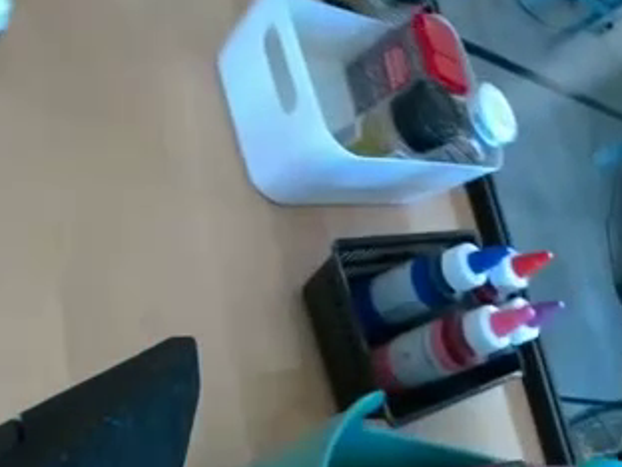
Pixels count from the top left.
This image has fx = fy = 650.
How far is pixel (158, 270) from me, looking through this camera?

360 millimeters

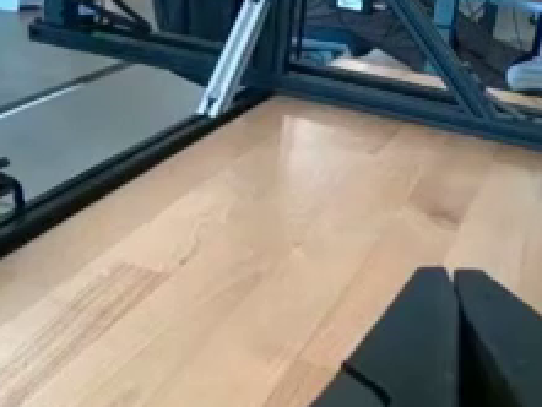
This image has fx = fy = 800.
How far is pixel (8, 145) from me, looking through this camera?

2842 millimeters

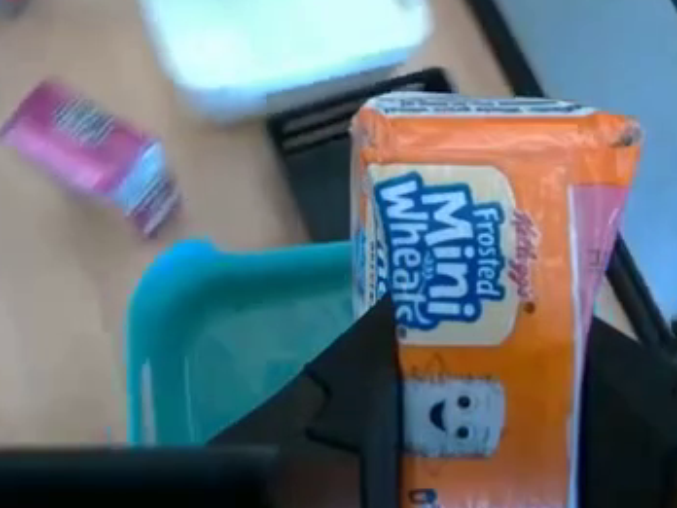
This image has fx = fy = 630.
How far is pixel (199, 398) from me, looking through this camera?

454 millimeters

